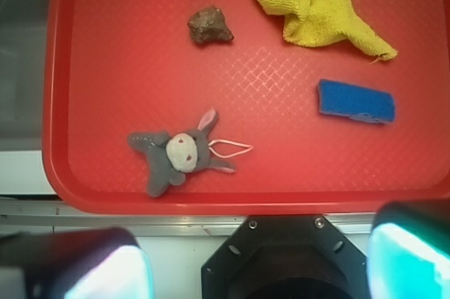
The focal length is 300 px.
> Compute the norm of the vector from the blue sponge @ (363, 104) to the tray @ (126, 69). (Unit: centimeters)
22.9
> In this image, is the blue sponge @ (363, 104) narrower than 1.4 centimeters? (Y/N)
N
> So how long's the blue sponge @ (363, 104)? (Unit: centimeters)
7.0
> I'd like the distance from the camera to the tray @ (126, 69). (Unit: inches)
11.4
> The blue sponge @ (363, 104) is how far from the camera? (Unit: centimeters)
27.2
